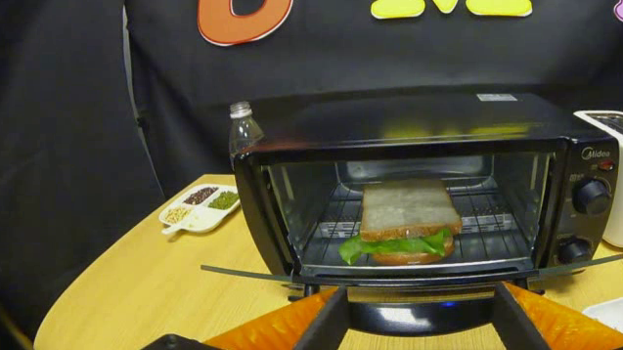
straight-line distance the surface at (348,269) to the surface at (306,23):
54 centimeters.
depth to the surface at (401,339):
24 centimeters.
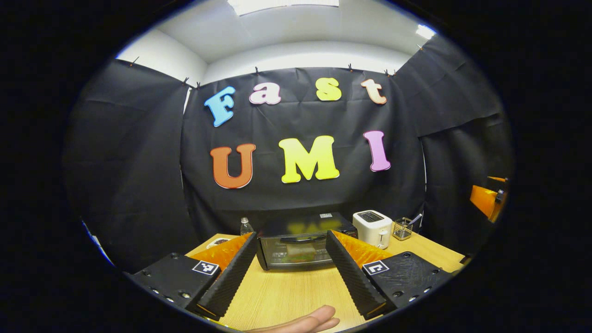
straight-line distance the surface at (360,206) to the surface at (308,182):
35 centimeters.
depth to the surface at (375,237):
42 centimeters.
